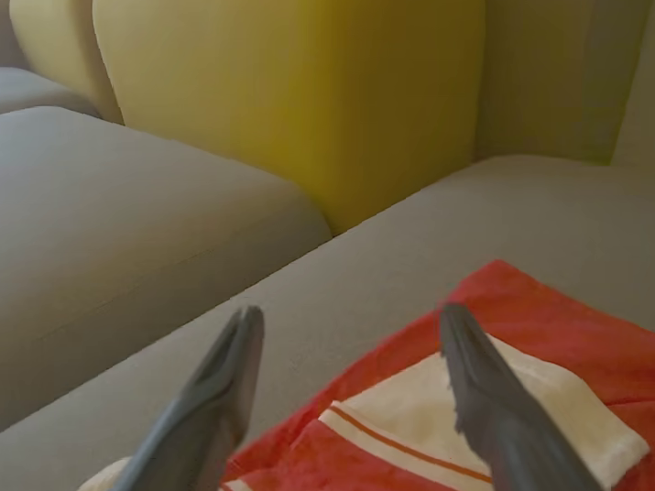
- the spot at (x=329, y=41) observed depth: 65 cm.
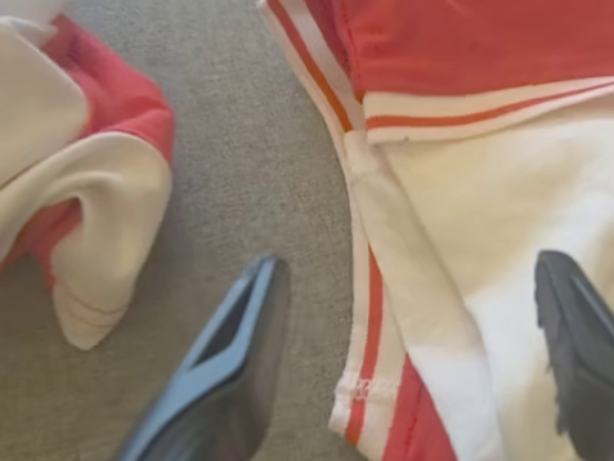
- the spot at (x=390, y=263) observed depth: 17 cm.
